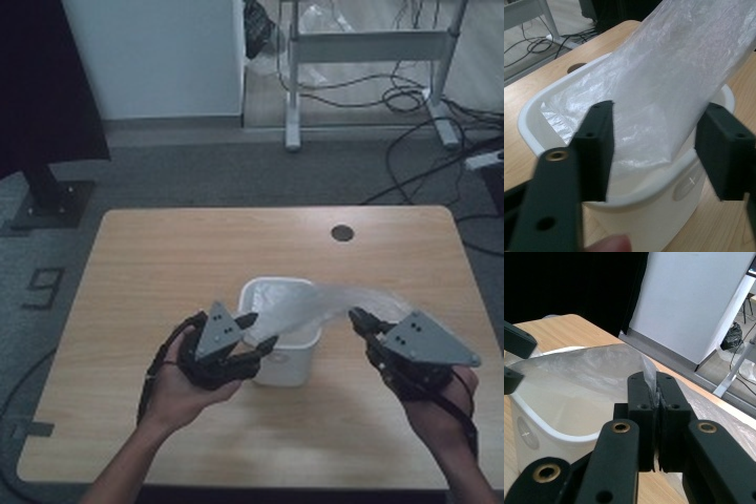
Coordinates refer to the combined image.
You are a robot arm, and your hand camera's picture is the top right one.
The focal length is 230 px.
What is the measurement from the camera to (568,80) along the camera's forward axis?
18.8cm

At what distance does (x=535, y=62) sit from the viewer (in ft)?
6.00

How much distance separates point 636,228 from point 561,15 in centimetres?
268.8

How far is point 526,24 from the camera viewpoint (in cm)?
234.4

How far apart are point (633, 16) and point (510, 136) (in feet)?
4.59

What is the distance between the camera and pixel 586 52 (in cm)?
54.6

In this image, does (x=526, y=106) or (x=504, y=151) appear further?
(x=504, y=151)

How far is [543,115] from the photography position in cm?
17.7

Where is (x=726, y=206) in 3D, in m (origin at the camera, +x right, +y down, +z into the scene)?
(0.109, 0.091, 0.251)

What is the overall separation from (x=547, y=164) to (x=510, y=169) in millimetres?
303

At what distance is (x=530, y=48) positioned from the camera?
1990 mm

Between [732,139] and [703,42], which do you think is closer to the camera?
[732,139]

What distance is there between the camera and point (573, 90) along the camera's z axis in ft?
0.58

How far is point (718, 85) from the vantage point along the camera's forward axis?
9.9cm

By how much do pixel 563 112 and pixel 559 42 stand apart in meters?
2.01

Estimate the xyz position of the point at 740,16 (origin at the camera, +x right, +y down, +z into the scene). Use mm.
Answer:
(48, -48, 96)

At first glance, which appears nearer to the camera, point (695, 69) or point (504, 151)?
point (695, 69)
